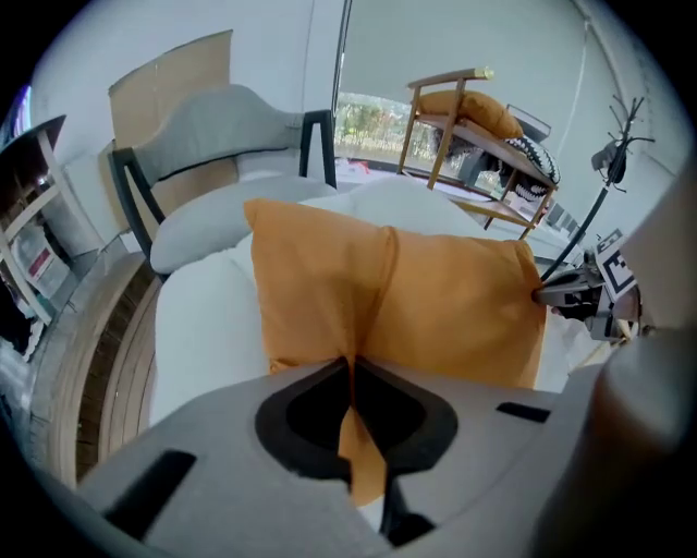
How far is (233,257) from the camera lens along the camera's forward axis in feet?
0.733

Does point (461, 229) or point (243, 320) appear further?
point (461, 229)

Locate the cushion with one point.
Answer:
[402,300]

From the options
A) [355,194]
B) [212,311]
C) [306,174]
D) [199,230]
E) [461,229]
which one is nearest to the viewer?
[212,311]

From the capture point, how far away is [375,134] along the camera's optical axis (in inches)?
28.89

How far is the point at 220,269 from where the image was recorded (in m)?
0.211

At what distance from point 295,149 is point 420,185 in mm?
457

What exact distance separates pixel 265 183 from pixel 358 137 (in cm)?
68.0

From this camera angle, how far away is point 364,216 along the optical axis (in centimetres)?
32.5

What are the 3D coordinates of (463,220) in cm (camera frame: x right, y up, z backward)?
(30.2, 15.7, -36.9)

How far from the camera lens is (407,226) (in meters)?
0.341

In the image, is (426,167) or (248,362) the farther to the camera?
(426,167)

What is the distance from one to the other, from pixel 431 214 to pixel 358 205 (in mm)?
177

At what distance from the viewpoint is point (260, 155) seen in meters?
0.493

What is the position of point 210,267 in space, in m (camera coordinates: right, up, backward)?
(-0.208, 0.019, -0.205)

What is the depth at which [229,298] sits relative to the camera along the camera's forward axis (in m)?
0.213

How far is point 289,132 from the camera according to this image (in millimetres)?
400

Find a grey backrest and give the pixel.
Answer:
(211, 125)

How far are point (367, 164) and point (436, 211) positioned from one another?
2.230 ft
